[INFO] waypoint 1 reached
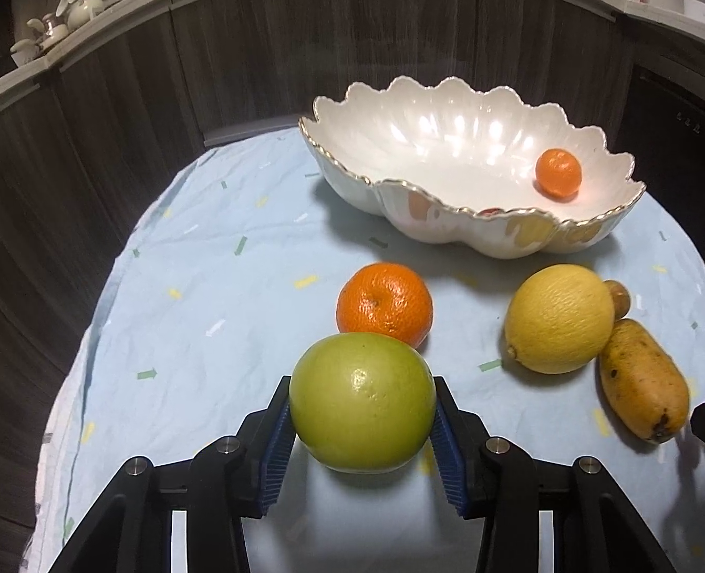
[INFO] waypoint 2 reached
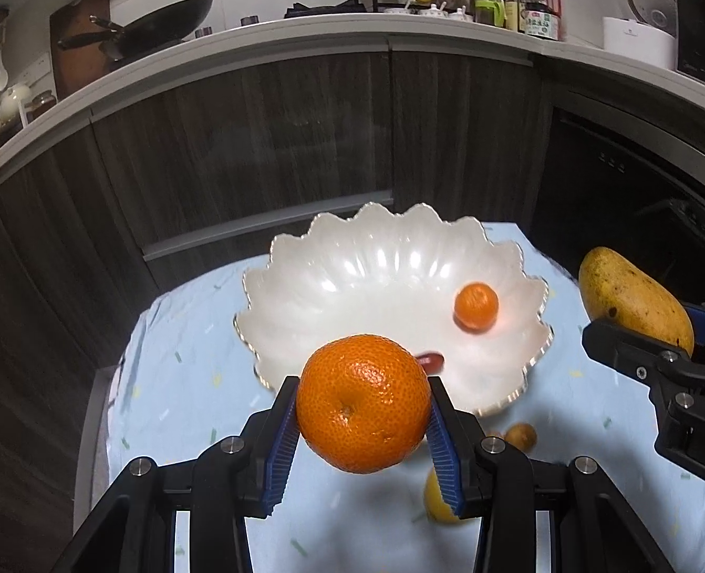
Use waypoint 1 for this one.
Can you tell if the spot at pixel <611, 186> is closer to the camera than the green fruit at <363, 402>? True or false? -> False.
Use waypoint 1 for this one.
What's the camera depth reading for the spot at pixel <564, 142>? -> 25.5 centimetres.
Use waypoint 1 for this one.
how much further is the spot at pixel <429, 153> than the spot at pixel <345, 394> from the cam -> 22.6 centimetres.
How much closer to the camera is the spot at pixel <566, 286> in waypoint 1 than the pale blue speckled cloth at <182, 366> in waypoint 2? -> 17.6 centimetres.
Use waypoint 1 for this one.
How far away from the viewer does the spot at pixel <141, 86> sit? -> 48.6 centimetres.
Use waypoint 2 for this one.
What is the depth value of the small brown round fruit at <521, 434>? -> 20.3 centimetres.
